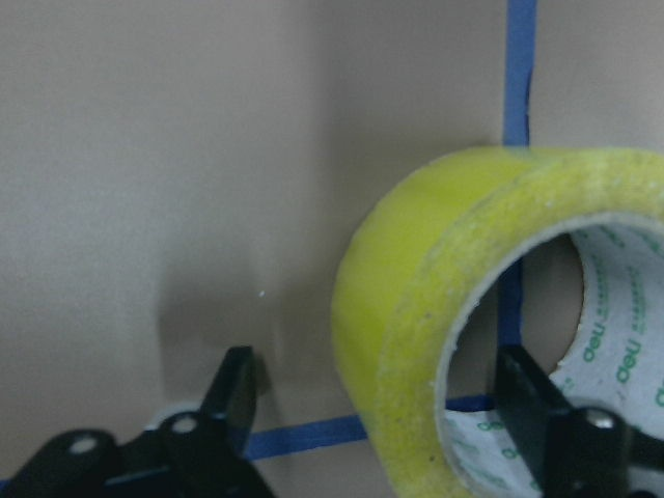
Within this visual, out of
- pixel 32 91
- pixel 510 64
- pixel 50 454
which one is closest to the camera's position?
pixel 50 454

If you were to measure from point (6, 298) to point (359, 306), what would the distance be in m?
0.092

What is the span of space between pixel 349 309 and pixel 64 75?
9.4cm

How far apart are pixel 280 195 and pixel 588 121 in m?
0.104

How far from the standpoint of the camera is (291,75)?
0.133 m

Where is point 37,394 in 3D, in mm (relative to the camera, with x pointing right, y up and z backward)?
(-81, -39, -131)

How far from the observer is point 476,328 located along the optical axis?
15.9cm

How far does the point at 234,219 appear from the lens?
135 mm

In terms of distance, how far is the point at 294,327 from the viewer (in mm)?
144

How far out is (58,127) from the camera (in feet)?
0.402

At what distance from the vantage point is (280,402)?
0.483 ft

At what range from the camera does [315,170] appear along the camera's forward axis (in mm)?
138

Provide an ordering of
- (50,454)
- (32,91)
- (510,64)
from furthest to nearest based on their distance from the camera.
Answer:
1. (510,64)
2. (32,91)
3. (50,454)

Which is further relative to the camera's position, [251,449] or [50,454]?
[251,449]

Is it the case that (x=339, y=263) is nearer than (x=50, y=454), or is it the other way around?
(x=50, y=454)

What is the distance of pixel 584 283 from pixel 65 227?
0.163m

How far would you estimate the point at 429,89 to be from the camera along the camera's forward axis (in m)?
0.143

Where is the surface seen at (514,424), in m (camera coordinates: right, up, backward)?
(0.048, -0.046, -0.128)

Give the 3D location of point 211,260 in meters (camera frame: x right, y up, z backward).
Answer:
(-0.035, -0.003, -0.136)

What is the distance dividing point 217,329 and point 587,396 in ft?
0.396

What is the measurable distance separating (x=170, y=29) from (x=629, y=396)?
17.1 cm

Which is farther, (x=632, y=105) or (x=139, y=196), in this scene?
(x=632, y=105)

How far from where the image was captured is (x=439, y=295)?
0.102 metres
